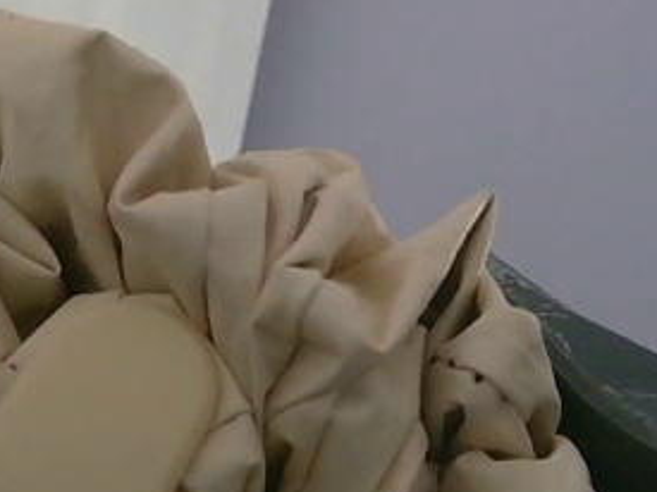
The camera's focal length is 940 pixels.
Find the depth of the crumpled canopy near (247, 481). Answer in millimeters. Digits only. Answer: 80
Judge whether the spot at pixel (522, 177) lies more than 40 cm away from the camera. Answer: yes
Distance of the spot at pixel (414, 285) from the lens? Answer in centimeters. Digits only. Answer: 9.1
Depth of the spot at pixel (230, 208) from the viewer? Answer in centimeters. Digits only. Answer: 8.9
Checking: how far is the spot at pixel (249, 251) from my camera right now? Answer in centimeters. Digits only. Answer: 8.7
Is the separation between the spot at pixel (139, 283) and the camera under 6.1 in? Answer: yes
